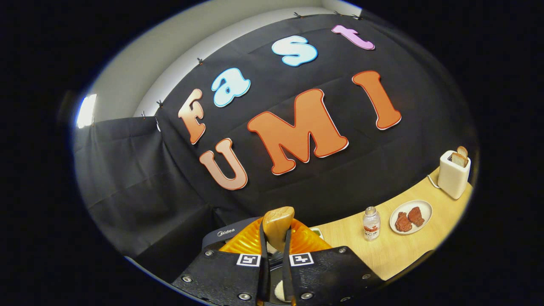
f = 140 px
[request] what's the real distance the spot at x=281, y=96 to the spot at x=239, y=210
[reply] 86.7 centimeters
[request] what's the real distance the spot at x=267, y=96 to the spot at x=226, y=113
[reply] 23.3 centimeters
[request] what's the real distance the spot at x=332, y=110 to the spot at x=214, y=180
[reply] 84.1 centimeters
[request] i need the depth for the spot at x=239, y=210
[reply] 89.4 centimeters
